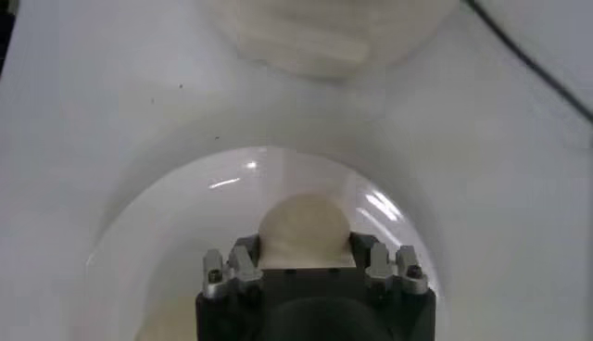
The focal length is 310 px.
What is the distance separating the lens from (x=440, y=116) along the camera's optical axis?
33.4 centimetres

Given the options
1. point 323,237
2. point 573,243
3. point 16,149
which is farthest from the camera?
point 573,243

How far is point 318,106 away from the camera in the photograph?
12.71 inches

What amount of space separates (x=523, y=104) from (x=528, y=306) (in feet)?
0.723

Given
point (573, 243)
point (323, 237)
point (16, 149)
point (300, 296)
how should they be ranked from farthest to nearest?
point (573, 243)
point (16, 149)
point (323, 237)
point (300, 296)

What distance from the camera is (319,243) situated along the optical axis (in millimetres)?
229

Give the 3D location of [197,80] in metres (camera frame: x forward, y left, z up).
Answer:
(0.314, 0.105, 0.096)

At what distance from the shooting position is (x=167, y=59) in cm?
31.4

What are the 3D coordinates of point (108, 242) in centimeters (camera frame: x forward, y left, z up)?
(27.0, 16.9, -6.0)

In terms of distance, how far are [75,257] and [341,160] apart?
27.1 cm

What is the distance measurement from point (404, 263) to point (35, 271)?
0.324 metres

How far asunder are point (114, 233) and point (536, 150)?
443 mm

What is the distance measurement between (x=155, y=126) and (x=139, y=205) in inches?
3.21

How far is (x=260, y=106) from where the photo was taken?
0.317 m

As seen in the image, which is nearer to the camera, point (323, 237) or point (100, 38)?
point (323, 237)

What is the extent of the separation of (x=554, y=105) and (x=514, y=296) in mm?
220

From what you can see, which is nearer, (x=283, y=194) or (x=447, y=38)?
(x=283, y=194)

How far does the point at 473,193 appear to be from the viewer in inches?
12.96

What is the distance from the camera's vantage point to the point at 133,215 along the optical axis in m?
0.274

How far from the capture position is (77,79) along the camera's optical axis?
11.94 inches

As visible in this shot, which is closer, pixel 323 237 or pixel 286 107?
pixel 323 237

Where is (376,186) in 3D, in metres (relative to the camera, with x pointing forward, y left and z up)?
(0.318, -0.079, -0.013)

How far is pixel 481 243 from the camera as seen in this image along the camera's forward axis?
324mm
